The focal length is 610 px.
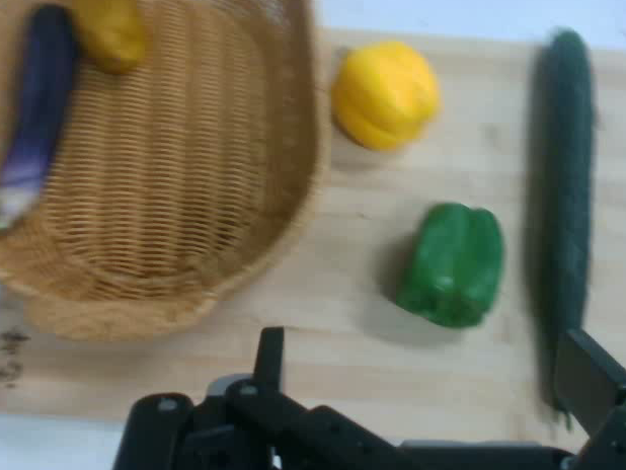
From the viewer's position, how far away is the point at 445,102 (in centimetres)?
53.7

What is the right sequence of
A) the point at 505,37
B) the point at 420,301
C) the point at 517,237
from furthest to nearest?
the point at 505,37, the point at 517,237, the point at 420,301

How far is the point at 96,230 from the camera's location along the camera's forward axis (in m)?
0.448

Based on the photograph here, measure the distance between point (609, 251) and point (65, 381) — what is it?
416mm

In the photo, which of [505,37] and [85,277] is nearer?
[85,277]

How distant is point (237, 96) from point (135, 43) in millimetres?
88

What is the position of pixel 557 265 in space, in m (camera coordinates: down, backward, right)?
(0.023, -0.461, 0.183)

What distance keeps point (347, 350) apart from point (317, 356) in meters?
0.022

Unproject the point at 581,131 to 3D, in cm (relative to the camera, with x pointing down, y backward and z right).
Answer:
(-8.4, -50.0, 21.8)

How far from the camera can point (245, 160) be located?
484 mm

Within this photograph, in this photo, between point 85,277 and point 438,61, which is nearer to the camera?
point 85,277

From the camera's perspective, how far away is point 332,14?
57.3 cm

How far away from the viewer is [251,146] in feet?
1.607

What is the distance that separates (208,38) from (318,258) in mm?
219

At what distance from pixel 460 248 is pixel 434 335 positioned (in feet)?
0.225

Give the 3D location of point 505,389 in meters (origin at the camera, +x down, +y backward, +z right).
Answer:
(0.109, -0.434, 0.136)

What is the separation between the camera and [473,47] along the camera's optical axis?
1.852 ft

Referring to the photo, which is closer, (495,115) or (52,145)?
(52,145)

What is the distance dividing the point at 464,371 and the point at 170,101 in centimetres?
31.0

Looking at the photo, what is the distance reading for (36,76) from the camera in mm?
458

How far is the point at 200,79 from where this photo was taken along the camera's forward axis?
1.682ft

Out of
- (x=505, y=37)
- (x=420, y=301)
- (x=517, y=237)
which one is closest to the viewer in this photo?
(x=420, y=301)

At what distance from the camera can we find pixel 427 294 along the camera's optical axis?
0.418 m
